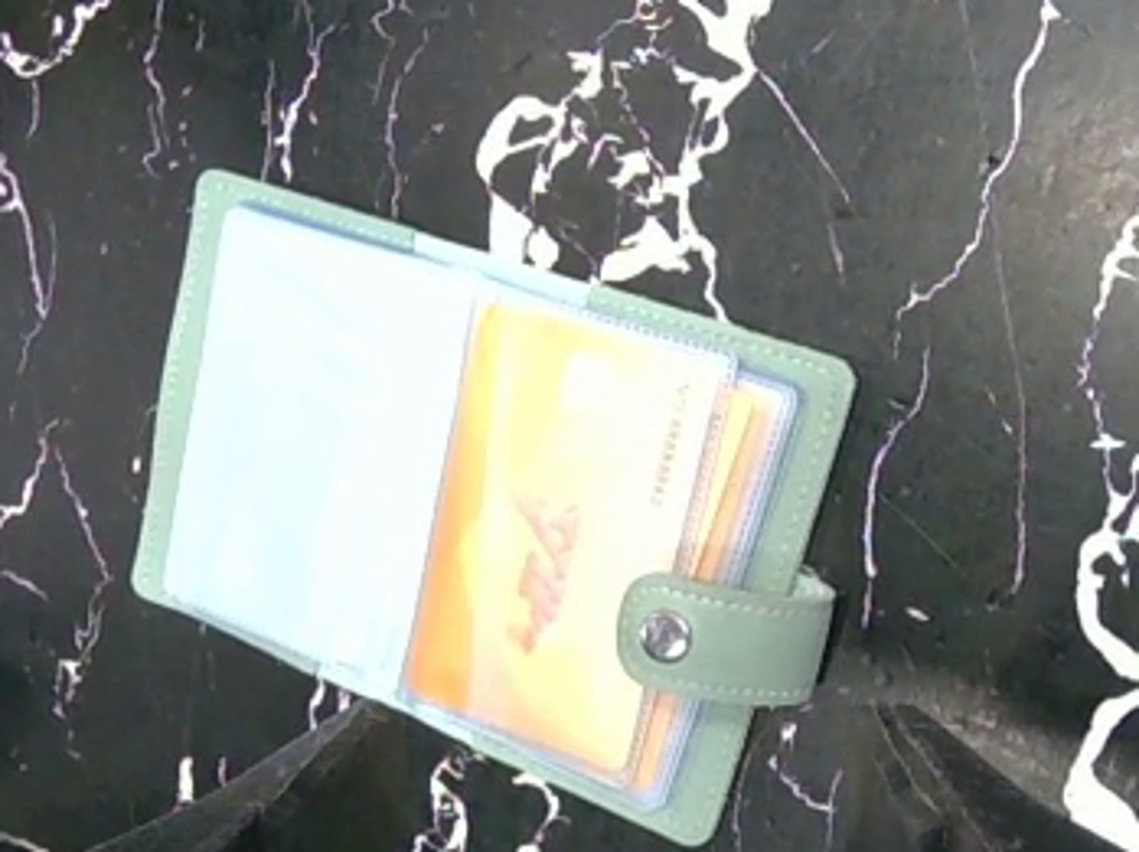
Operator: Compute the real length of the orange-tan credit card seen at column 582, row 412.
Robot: 8.8 centimetres.
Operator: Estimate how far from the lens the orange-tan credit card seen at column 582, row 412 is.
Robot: Around 25.7 centimetres.
